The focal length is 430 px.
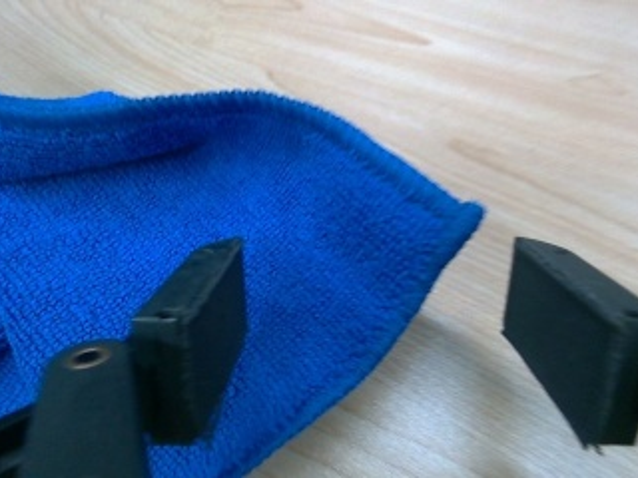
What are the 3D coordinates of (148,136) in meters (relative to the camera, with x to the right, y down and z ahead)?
(-0.058, -0.035, 0.152)

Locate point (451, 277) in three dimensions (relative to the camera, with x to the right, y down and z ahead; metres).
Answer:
(0.042, 0.012, 0.135)

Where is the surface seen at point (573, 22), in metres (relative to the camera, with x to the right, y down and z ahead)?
(0.118, -0.100, 0.193)

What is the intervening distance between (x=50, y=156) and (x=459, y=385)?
0.150 meters

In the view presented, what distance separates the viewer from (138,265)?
133 millimetres

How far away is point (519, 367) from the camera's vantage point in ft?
0.389

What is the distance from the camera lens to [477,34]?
197 millimetres

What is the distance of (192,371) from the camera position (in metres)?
0.066

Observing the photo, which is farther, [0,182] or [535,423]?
[0,182]

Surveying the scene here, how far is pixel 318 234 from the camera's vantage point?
0.408ft

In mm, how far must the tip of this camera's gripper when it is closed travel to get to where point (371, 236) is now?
7

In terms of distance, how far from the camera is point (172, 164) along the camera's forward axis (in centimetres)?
16.0

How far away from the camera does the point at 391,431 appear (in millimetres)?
115

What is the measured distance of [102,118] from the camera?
142mm

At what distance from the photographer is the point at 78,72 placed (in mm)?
217

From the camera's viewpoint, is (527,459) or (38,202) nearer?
(527,459)

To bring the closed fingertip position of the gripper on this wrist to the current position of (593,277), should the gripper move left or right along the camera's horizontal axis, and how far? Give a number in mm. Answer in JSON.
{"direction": "right", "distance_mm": 34}

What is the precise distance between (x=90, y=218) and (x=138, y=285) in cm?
3.6

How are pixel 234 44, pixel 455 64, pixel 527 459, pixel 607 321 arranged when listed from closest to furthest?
pixel 607 321 → pixel 527 459 → pixel 455 64 → pixel 234 44

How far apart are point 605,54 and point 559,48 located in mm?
19

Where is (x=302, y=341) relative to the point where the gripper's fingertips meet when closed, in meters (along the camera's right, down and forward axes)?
(-0.018, 0.019, -0.005)

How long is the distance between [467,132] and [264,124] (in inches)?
3.10

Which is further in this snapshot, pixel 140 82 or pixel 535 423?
pixel 140 82

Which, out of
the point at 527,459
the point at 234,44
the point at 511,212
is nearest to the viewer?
the point at 527,459

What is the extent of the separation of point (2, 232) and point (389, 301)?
0.407ft

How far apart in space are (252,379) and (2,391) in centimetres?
6.2

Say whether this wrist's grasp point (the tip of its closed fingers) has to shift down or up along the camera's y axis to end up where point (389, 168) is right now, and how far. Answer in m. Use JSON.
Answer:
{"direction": "up", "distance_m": 0.025}
